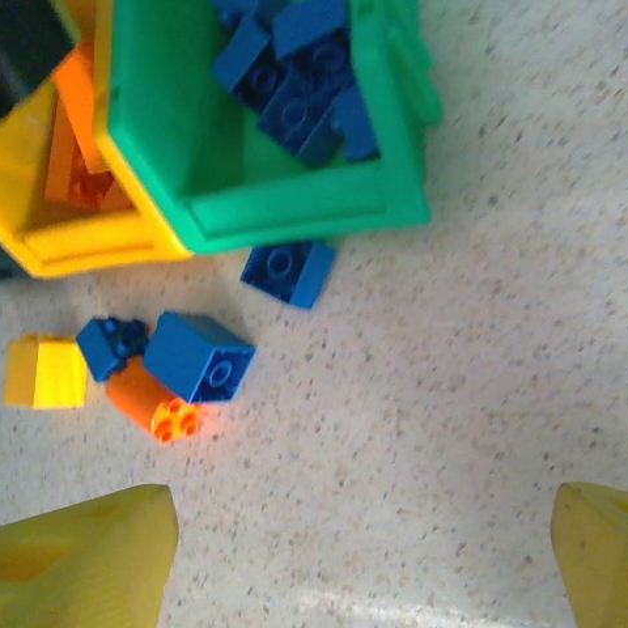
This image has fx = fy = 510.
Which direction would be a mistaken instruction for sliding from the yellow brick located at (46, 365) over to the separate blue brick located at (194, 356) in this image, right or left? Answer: left
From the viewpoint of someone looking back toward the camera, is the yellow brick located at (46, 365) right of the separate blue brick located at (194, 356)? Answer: yes
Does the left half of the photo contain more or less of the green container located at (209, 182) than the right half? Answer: more
